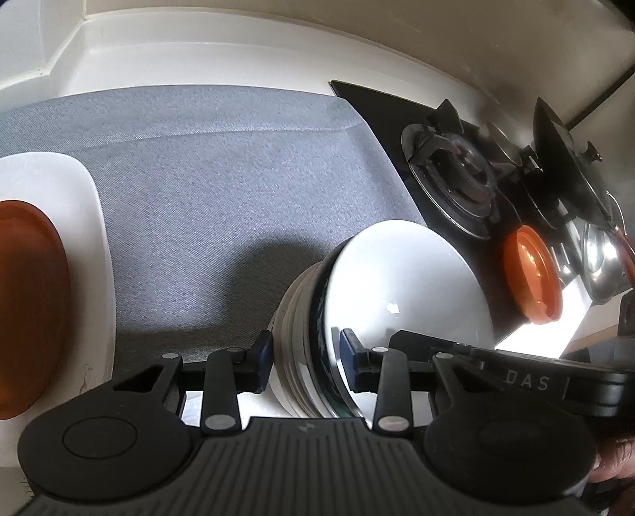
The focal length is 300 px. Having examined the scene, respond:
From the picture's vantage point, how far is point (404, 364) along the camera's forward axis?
9.1cm

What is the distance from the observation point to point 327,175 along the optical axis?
280mm

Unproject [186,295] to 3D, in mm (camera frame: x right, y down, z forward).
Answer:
(-84, 19, 187)

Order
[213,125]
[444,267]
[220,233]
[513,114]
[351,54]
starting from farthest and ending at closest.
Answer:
[513,114] → [351,54] → [213,125] → [220,233] → [444,267]

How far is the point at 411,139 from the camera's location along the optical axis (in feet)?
1.24

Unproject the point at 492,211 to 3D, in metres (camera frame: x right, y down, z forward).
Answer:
(0.253, -0.077, 0.355)

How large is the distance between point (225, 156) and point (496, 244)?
1.200 feet

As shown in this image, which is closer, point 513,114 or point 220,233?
point 220,233

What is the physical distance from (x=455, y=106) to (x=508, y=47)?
0.22 meters

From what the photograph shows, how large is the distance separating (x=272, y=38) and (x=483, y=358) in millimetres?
470

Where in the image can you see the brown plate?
(32, 302)

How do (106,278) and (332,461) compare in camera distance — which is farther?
(106,278)

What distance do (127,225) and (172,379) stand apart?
155 millimetres

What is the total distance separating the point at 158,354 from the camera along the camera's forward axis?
0.16 meters

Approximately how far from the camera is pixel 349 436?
5.6 centimetres

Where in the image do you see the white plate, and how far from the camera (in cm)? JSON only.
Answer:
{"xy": [79, 191], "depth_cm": 14.6}

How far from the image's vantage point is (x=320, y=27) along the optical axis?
0.36 metres

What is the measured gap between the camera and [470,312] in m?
0.18

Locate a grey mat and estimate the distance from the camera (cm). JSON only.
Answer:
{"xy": [222, 179], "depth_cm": 23.3}

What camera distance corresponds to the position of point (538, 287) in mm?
382
